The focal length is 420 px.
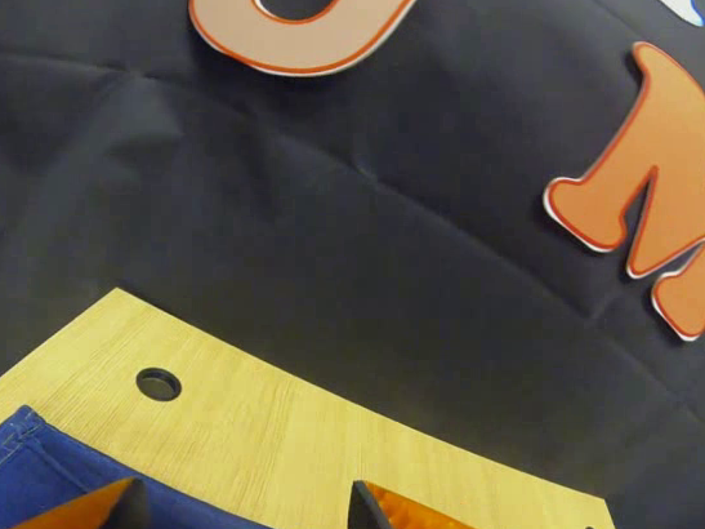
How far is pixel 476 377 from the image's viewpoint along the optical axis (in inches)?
23.24

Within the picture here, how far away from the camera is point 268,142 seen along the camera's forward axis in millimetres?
451

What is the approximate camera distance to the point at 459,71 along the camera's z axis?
0.39m

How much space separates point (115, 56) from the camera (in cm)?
39.6

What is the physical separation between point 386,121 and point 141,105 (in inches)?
11.66

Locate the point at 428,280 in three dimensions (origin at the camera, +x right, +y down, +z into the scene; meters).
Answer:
(0.096, 0.021, 0.515)

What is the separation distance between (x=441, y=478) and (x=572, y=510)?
1.496ft

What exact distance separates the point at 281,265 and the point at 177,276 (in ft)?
0.53

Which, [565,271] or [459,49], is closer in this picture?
[459,49]

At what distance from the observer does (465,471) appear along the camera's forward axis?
62.0 cm

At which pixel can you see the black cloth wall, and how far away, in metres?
(150,192), 0.495 metres

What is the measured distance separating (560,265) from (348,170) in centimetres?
29.0

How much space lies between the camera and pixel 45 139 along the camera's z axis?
0.44 meters

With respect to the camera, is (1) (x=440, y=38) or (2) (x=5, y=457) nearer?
(2) (x=5, y=457)

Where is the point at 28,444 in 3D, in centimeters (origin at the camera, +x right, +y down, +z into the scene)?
(-28.2, 17.8, 24.9)

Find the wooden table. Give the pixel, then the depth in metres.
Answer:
(255,438), 0.443 metres

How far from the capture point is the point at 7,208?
1.522 ft

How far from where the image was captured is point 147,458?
0.33 metres

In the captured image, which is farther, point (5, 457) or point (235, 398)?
point (235, 398)
